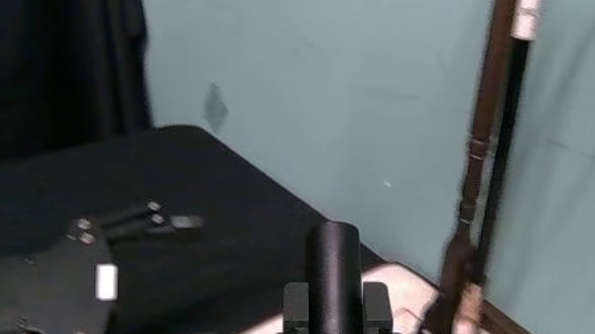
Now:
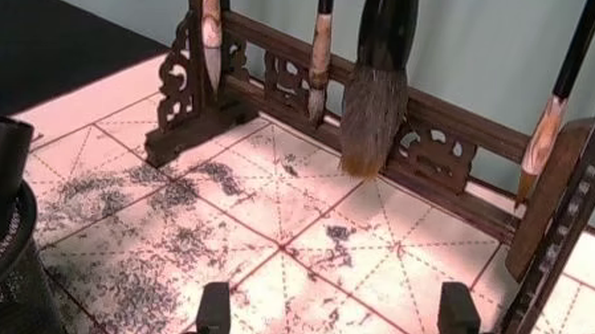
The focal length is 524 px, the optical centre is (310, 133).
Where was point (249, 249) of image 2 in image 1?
out of view
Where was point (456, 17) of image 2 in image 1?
out of view
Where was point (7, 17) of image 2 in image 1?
[225, 199]
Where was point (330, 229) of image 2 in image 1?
out of view
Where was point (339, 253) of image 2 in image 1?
out of view
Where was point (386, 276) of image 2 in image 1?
out of view
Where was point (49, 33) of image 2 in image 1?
[263, 225]
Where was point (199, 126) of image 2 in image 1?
out of view
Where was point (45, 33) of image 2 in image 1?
[259, 224]
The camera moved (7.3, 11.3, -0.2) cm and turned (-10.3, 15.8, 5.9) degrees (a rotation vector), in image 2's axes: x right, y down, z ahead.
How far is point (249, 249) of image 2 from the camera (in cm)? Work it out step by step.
Match in image 1: out of view, so can't triangulate
Depth by eye: about 30.9 cm
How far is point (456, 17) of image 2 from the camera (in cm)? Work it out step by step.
Match in image 1: out of view, so can't triangulate
Depth by eye: about 35.2 cm
